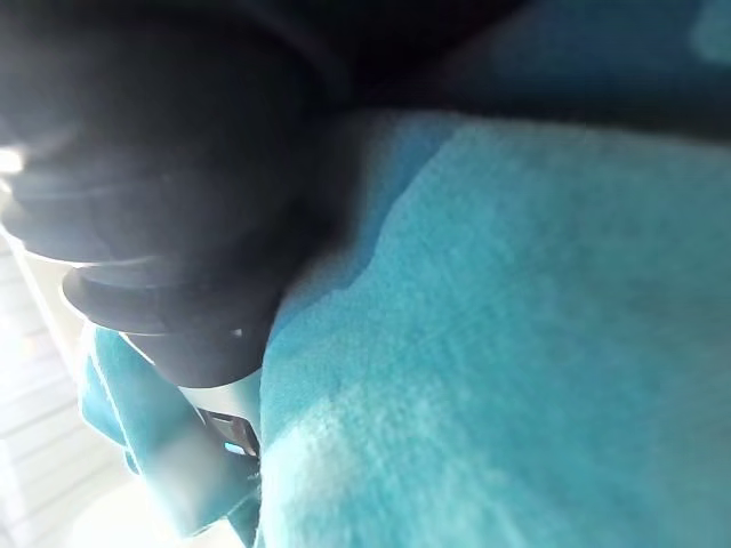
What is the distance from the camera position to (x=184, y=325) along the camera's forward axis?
0.210 ft

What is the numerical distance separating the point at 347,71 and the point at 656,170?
43mm

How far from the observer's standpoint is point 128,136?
0.147 ft

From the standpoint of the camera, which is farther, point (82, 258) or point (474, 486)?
point (82, 258)

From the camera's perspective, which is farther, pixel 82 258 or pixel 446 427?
pixel 82 258

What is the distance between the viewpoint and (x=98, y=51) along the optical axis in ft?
0.124

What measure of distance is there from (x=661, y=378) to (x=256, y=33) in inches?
2.28

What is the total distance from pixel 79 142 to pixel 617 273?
0.207 feet

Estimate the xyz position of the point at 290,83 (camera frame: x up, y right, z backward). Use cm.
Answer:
(3.0, -0.9, -5.1)

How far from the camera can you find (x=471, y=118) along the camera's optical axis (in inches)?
1.80

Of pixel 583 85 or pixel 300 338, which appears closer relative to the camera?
pixel 583 85

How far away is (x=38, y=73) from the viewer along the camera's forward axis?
38 mm

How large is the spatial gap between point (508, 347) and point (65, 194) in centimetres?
6.3

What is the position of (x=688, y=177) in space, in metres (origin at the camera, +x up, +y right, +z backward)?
(0.010, 0.029, -0.030)

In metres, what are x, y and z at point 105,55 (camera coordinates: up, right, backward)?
(0.026, -0.028, -0.038)

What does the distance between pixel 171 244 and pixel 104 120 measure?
0.020m

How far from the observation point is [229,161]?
0.053 metres

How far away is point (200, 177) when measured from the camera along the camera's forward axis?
52mm

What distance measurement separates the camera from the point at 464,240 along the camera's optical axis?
0.043 metres

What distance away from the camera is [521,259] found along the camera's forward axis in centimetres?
3.8
